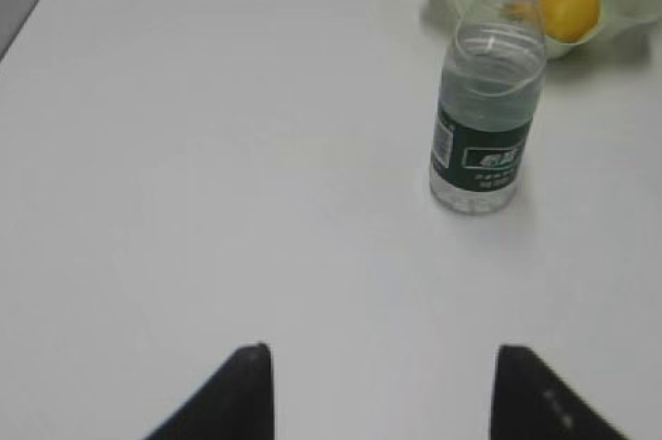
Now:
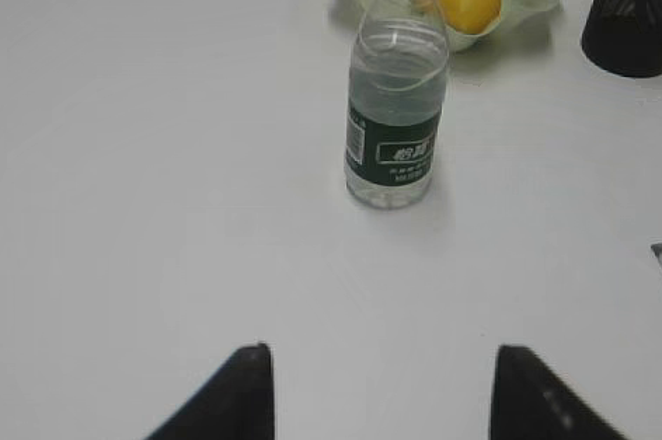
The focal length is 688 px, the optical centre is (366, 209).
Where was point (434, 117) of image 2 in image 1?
[524, 124]
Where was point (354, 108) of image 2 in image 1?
[443, 111]
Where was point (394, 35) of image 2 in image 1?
[491, 40]
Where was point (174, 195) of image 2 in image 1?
[259, 186]
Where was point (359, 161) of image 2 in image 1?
[445, 165]
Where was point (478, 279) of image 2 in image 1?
[559, 294]
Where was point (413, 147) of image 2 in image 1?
[501, 154]
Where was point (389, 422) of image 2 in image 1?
[458, 431]
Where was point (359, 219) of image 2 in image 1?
[439, 223]
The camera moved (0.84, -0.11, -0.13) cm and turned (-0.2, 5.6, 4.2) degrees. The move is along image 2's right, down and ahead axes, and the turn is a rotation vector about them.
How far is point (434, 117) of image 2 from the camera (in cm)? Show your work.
Match in image 1: (524, 124)
Lens distortion: small
Corrected for the turn = (524, 124) rotated by (0.2, -5.6, -4.2) degrees = (448, 114)
Parallax in x = 448 - 434 = 14 px
Pixels from centre = 448 - 366 = 82 px
Depth = (focal length * move right - pixels from centre * move ahead) / parallax = (688 * 0.84 - 82 * (-0.13)) / 14 = (577.92 - (-10.66)) / 14 = 588.58 / 14 = 42.0 cm
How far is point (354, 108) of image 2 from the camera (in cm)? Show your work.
Match in image 1: (443, 111)
Lens distortion: small
Corrected for the turn = (443, 111) rotated by (0.2, -5.6, -4.2) degrees = (368, 106)
Parallax in x = 368 - 354 = 14 px
Pixels from centre = 368 - 366 = 2 px
Depth = (focal length * move right - pixels from centre * move ahead) / parallax = (688 * 0.84 - 2 * (-0.13)) / 14 = (577.92 - (-0.26)) / 14 = 578.18 / 14 = 41.3 cm
